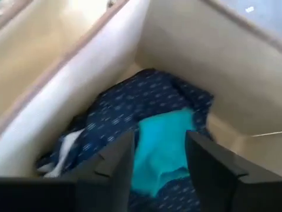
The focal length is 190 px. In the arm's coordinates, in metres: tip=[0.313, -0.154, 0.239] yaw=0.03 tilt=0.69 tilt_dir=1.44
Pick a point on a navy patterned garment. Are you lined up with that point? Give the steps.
Navy patterned garment: at (131, 106)
Where the gripper would land if it went straight down: (138, 155)
Offset right in the image ≈ -0.010 m
Offset up in the image ≈ 0.063 m
Image right, in the arm's axes = (cos(yaw), sin(yaw)) = (cos(0.03), sin(0.03)) = (1.000, 0.030)
Image up, in the arm's axes = (-sin(yaw), cos(yaw)) = (-0.030, 1.000)
Move = offset right * image right + offset up * image up = -0.010 * (1.000, 0.030) + 0.063 * (-0.030, 1.000) = (-0.012, 0.063) m
Target = tip + move = (0.313, -0.154) + (-0.012, 0.063) = (0.301, -0.091) m
Length of the move = sqrt((-0.012)^2 + 0.063^2) = 0.064 m
Lined up (within 0.02 m)? 0.064 >= 0.02, so no
